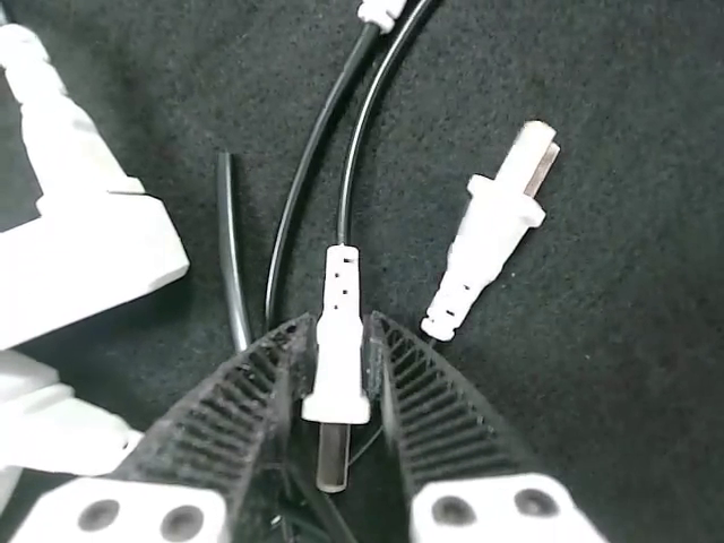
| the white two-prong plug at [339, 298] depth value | 124 mm |
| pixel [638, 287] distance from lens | 132 mm |
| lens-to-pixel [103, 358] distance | 129 mm |
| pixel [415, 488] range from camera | 81 mm |
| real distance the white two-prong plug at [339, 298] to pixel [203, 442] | 47 mm |
